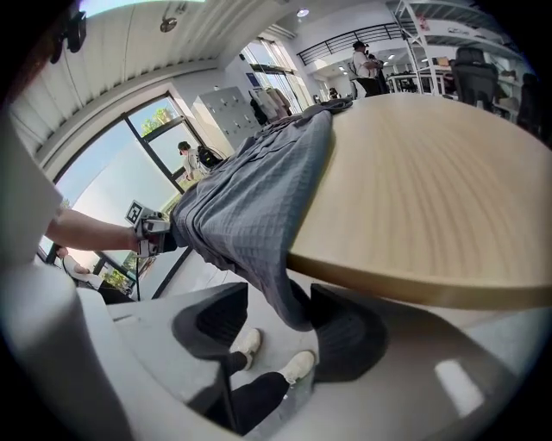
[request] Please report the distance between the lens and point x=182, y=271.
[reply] 165 cm
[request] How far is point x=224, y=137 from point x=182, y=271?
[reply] 222 cm
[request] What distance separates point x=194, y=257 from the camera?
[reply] 175 cm
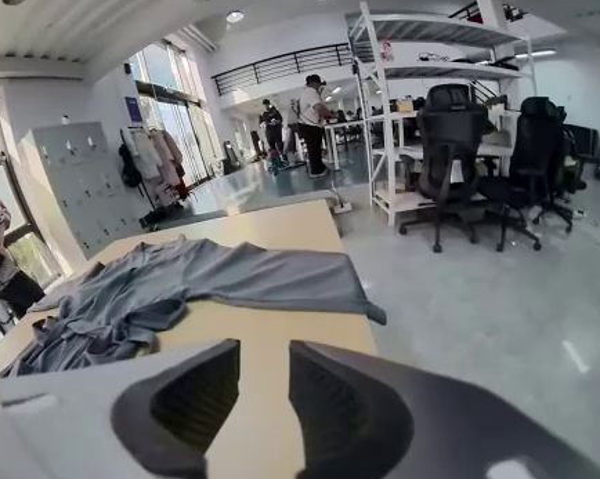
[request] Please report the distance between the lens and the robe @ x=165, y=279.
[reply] 40 cm
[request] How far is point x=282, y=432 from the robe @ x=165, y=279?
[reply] 39 cm
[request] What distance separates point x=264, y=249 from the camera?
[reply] 46 cm
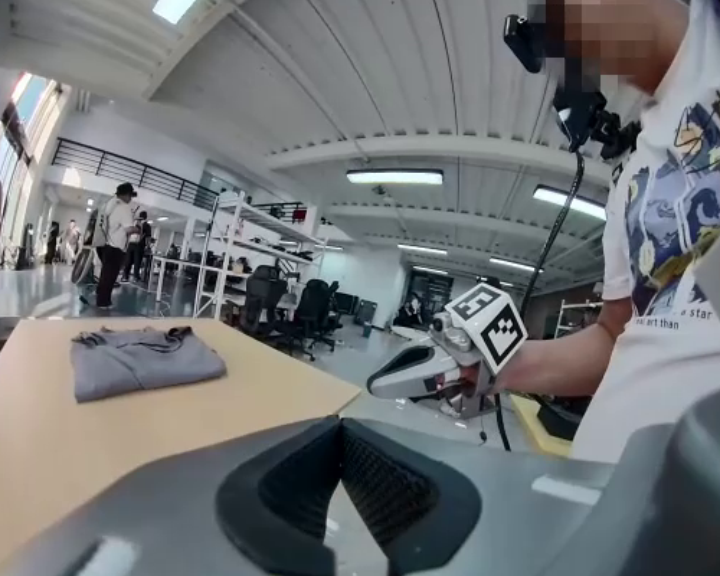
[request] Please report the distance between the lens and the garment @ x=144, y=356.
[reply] 44 cm
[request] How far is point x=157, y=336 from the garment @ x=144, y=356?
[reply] 15 cm
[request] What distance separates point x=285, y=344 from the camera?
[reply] 313 cm
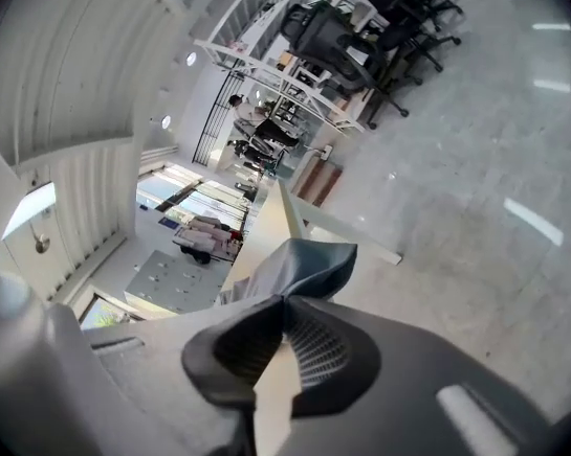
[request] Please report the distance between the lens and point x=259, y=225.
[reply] 49 cm
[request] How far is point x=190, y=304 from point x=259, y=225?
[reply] 214 cm
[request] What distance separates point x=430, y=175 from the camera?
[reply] 69 cm
